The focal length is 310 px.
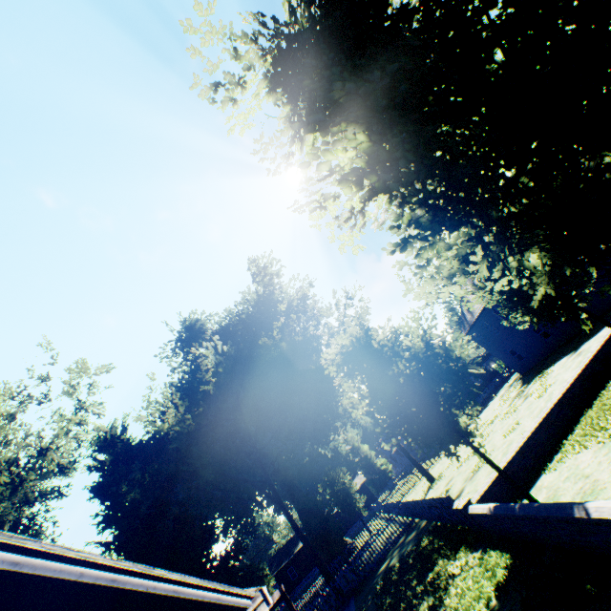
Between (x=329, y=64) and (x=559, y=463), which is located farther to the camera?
(x=559, y=463)

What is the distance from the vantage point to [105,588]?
3.14 meters

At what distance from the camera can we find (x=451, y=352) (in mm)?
9758

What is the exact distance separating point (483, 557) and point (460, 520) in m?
3.32

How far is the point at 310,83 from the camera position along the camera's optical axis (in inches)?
127

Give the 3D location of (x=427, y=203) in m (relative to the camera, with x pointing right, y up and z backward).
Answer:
(1.64, 1.37, -4.11)

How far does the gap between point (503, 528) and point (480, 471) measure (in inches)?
374

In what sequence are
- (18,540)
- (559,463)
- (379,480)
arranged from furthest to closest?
1. (379,480)
2. (559,463)
3. (18,540)

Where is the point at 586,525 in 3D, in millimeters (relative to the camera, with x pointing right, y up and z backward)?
(4738, -3708, -5148)

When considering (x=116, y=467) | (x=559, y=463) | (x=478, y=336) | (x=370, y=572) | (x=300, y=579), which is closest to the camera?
(x=559, y=463)

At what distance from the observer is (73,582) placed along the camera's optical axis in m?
2.86

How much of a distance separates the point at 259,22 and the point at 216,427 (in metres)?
25.6

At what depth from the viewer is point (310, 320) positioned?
4141cm

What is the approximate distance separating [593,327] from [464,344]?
18.4 m

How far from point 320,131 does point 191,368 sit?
4669cm

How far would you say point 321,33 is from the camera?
13.2 feet

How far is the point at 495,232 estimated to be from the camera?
3.29 meters

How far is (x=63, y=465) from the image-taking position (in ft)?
84.5

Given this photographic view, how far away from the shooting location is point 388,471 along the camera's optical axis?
6281 cm

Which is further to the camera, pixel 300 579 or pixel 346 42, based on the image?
pixel 300 579

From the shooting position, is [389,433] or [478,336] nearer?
[389,433]

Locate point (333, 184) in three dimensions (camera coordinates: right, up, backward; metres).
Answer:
(0.44, 1.91, -4.82)

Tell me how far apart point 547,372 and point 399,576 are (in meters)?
17.3
